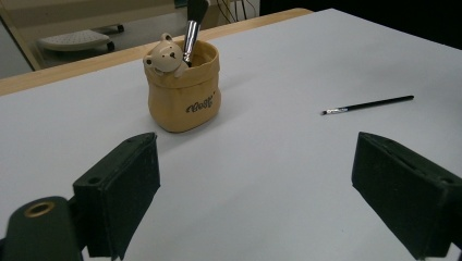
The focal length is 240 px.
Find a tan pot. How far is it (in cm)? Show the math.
Pixel: (185, 96)
Opposite edges: (149, 90), (217, 83)
Size in the image = sqrt((217 - 149)^2 + (90 - 83)^2) = 68 px
Physical size ≈ 7.3 cm
Distance from the camera = focal length * physical size / size in the image = 240 * 7.3 / 68 = 25.8 cm
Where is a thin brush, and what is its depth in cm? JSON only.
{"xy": [196, 11], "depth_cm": 26.1}
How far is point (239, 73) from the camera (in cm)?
37.3
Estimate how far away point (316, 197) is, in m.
0.216
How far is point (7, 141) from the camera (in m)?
0.256
